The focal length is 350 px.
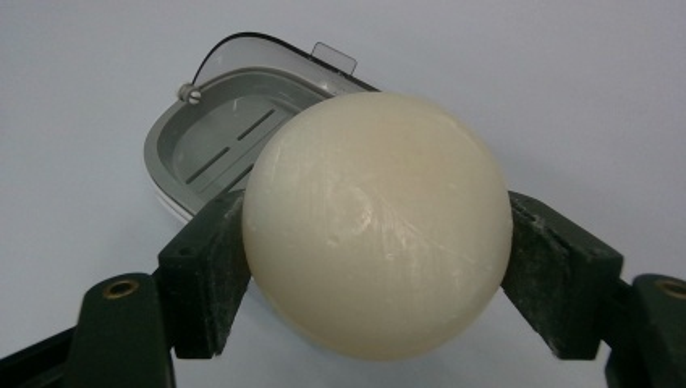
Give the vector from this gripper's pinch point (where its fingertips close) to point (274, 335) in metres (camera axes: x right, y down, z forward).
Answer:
(-0.042, 0.062, 0.057)

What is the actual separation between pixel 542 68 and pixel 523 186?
0.075 metres

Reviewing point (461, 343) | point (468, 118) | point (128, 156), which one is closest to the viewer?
point (461, 343)

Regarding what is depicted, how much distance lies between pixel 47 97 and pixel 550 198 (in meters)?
0.327

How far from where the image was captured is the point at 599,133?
0.597 ft

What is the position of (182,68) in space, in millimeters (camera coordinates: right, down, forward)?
(-109, -85, 237)

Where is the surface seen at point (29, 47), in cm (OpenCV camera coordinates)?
(-23.8, -11.1, 26.7)

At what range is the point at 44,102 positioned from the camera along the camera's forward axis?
0.244 meters

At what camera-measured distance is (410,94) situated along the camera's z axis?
20.5cm

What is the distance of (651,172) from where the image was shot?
17.2cm

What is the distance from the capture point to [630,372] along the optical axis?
2.46 inches

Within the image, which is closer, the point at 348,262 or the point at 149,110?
the point at 348,262

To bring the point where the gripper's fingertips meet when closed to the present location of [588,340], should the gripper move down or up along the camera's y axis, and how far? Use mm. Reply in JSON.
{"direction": "down", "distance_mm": 23}

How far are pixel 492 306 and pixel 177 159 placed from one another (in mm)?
160

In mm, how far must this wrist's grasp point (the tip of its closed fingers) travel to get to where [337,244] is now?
41

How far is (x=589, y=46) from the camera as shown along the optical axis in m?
0.200

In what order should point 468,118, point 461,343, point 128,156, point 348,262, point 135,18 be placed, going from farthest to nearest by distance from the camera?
point 135,18
point 128,156
point 468,118
point 461,343
point 348,262

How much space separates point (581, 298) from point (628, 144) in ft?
0.509

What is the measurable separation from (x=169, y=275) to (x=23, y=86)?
0.288 metres

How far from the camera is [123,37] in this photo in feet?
0.839

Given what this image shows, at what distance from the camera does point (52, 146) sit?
0.229m

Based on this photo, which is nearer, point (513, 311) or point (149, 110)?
point (513, 311)

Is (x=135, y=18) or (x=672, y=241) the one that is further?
(x=135, y=18)

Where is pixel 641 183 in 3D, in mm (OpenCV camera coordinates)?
(146, -5, 170)

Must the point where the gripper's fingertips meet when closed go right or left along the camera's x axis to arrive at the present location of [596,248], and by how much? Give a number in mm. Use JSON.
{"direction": "right", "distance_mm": 40}

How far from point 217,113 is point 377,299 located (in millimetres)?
144

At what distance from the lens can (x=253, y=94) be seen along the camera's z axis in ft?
0.614
